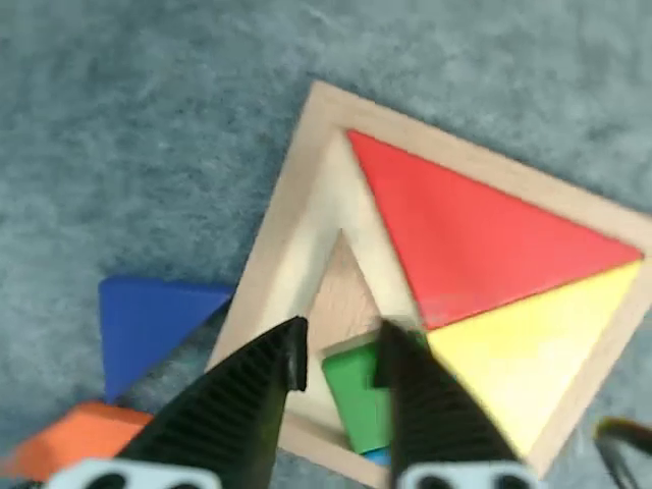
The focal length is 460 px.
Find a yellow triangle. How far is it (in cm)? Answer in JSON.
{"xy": [517, 354], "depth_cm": 14.9}
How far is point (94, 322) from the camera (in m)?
0.171
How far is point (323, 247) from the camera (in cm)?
15.4
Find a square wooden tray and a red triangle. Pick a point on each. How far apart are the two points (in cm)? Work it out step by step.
Square wooden tray: at (322, 208), depth ≈ 15.1 cm
Red triangle: at (479, 250), depth ≈ 14.4 cm
Difference across the image ≈ 5.1 cm
Depth difference = 15.1 - 14.4 = 0.7 cm
Straight-line distance = √(difference across the image² + depth difference²) = √(5.1² + 0.7²) = 5.1 cm
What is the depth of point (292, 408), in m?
0.168
